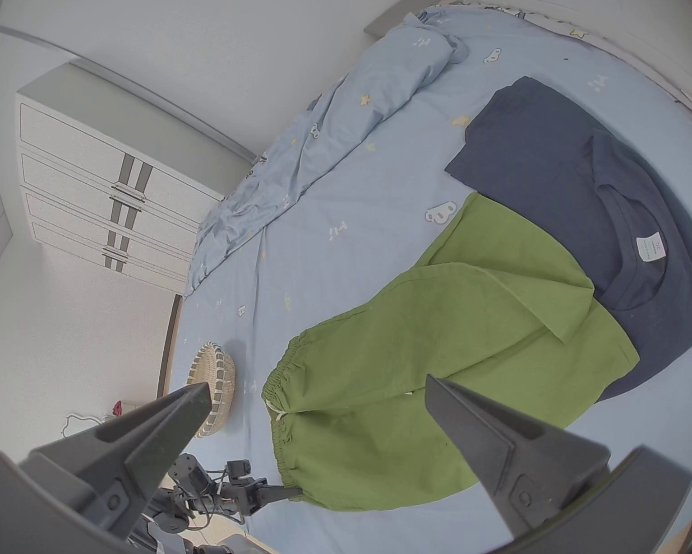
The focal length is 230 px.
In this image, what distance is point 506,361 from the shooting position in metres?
0.231

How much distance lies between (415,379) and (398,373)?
0.023 meters

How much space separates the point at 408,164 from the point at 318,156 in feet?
0.957

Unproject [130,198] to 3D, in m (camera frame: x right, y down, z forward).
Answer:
(-1.356, -0.499, 1.057)

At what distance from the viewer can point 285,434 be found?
348 mm

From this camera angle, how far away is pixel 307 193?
645 millimetres

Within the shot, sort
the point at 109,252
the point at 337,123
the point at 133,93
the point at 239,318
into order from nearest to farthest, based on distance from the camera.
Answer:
the point at 337,123 → the point at 239,318 → the point at 133,93 → the point at 109,252

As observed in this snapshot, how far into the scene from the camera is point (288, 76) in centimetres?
111.6

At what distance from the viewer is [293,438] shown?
33.2cm

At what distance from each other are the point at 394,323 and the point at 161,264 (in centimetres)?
216.1

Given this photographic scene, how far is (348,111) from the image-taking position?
0.548 metres

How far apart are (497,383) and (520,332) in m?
0.061

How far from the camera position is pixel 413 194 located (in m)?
0.403

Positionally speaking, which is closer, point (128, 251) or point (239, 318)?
point (239, 318)

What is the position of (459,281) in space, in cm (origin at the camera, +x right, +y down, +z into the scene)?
(13.9, 0.6, 27.5)

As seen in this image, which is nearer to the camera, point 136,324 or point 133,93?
point 133,93

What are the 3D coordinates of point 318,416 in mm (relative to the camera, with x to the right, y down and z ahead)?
(-38, 224, 342)

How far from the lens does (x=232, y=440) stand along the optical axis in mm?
489

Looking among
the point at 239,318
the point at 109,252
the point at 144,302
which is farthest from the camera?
the point at 144,302

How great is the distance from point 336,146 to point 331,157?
3.2 centimetres

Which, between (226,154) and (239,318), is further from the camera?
(226,154)

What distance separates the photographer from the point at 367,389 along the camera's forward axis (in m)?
0.294

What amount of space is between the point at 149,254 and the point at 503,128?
2244mm
